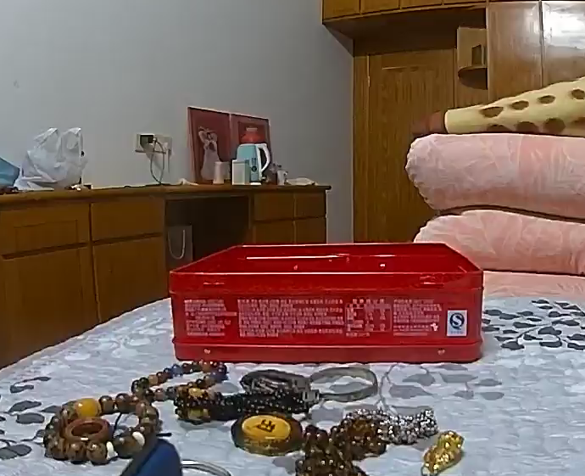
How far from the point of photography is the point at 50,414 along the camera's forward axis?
292 mm

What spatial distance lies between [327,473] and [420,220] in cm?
399.9

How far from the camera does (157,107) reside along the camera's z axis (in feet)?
8.549

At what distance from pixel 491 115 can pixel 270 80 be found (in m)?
2.493

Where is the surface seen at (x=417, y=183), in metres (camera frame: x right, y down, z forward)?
(0.288, -0.129, 1.190)

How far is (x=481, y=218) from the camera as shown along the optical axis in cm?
109.4

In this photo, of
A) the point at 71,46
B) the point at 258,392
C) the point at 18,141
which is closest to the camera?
the point at 258,392

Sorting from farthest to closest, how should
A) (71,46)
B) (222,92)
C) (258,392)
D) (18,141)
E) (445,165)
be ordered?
(222,92), (71,46), (18,141), (445,165), (258,392)

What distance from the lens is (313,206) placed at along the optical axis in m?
3.073

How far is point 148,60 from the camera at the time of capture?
2532 millimetres

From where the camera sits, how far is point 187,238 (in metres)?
2.241

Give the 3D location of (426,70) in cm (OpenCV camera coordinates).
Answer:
(103.5, -138.1, 398.4)

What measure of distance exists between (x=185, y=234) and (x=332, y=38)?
2.555 m

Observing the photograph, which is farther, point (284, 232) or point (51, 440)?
point (284, 232)

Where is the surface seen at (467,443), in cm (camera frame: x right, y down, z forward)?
(8.6, 10.4, 23.8)

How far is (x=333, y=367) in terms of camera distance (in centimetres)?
37.5

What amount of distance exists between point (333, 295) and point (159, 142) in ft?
7.925

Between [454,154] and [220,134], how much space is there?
2116 millimetres

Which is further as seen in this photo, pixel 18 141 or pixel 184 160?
pixel 184 160

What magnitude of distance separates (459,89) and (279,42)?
55.38 inches

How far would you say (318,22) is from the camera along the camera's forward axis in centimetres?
389.2

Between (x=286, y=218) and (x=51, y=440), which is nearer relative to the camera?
(x=51, y=440)

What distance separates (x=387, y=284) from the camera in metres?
0.371
